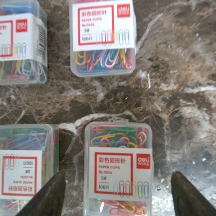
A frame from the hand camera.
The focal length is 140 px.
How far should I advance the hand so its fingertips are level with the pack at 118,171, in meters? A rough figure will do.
It's 0.01 meters.
